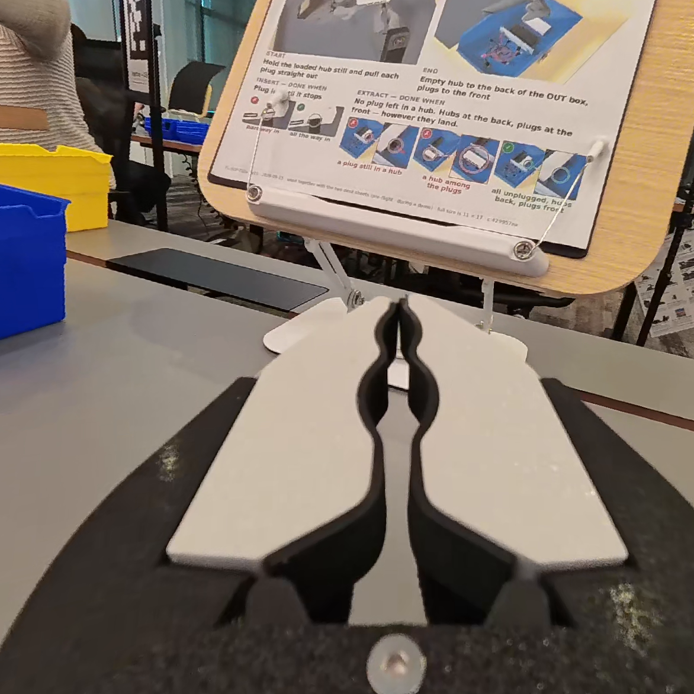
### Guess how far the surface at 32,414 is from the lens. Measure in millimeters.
Roughly 318 millimeters.

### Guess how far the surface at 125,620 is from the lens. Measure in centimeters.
Its depth is about 6.1 centimeters.

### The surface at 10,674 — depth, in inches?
About 2.3 inches from the camera.

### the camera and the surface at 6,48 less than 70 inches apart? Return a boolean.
true

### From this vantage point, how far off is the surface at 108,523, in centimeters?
7.2 centimeters, roughly.

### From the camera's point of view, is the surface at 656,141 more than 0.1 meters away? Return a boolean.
true

